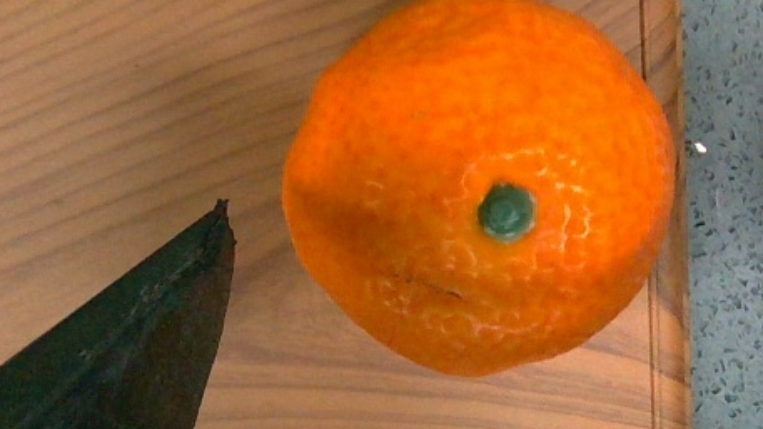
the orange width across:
6.4 centimetres
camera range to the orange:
10.0 centimetres
